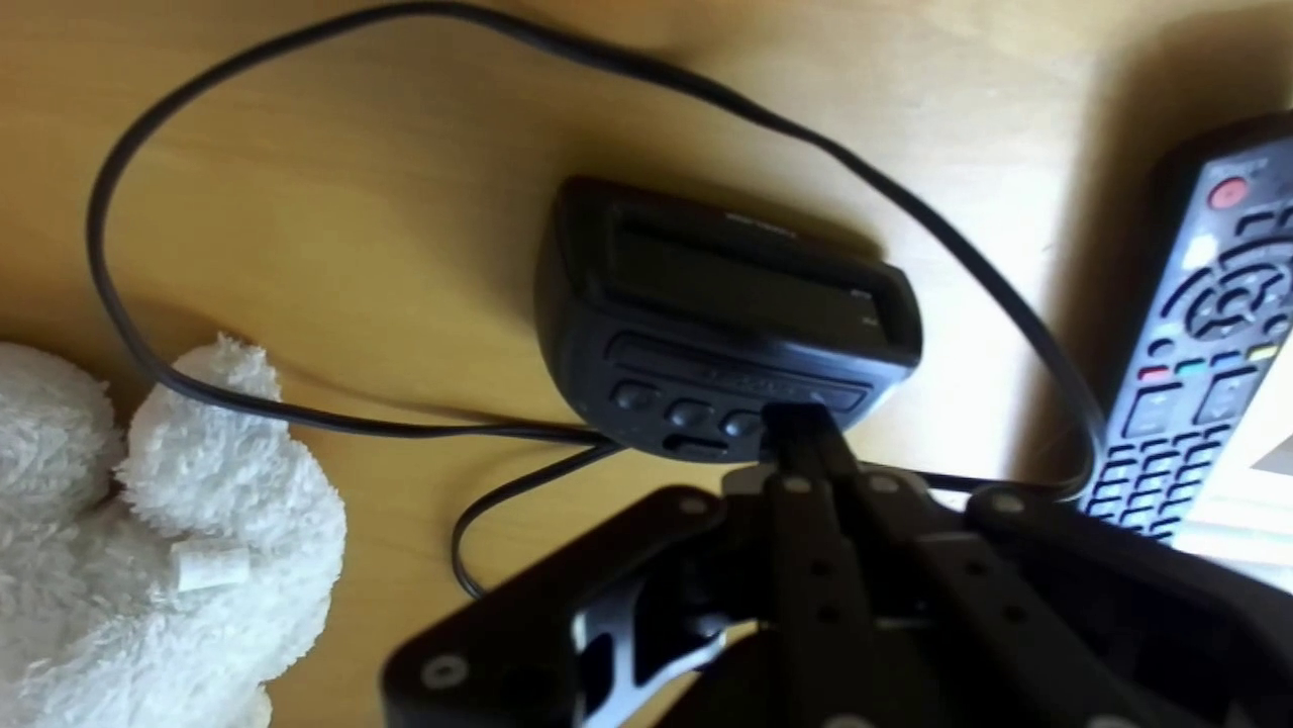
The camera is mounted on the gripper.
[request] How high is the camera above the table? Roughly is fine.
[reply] Roughly 16 centimeters.
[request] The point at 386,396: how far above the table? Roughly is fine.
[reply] Roughly 0 centimeters.
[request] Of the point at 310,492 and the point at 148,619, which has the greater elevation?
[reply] The point at 148,619.
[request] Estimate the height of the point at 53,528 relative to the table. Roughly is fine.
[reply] Roughly 5 centimeters.
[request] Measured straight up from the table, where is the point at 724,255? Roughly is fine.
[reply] Roughly 2 centimeters.
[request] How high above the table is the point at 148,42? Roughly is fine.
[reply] Roughly 0 centimeters.
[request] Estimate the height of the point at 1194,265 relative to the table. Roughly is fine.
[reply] Roughly 2 centimeters.
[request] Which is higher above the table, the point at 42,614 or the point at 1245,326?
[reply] The point at 42,614.
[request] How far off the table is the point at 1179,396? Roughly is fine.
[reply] Roughly 3 centimeters.
